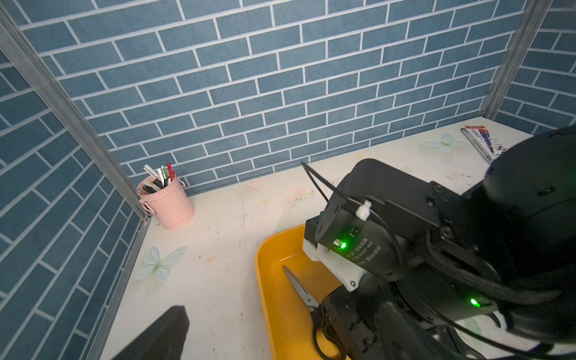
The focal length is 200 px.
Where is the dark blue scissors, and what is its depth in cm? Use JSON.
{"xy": [298, 288], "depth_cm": 35.2}
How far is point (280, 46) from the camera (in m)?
0.485
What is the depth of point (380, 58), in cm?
55.3
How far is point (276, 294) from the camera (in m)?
0.360
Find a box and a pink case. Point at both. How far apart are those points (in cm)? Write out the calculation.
Box: pixel (490, 149), depth: about 53.7 cm
Pink case: pixel (169, 204), depth: about 50.5 cm
Gap across the image: about 85.1 cm
Depth gap = 53.7 - 50.5 = 3.2 cm
Straight-line distance = sqrt(gap across the image^2 + depth gap^2) = sqrt(85.1^2 + 3.2^2) = 85.2 cm
